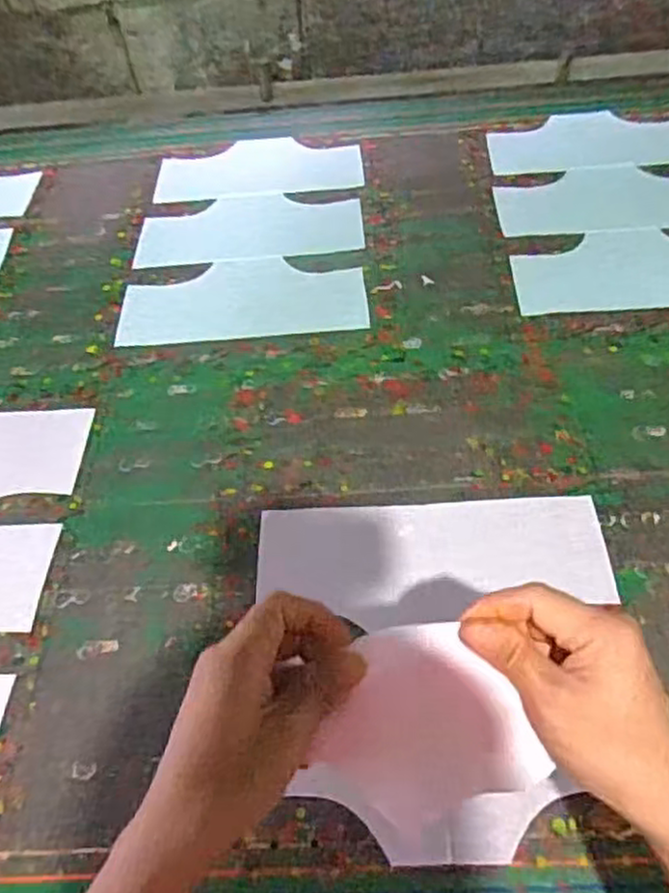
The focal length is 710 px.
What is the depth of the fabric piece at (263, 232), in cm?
98.0
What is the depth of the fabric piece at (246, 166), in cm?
107.1
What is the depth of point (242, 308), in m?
0.892
